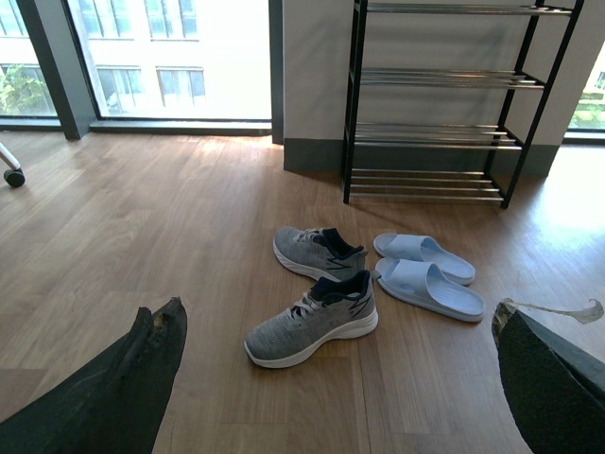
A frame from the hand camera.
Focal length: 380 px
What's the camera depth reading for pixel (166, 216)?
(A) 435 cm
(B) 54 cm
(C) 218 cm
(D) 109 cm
D
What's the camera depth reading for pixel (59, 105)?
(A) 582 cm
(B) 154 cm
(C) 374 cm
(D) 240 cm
B
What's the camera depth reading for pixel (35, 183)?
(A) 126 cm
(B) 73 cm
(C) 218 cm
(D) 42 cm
A
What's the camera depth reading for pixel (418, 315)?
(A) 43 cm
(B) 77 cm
B
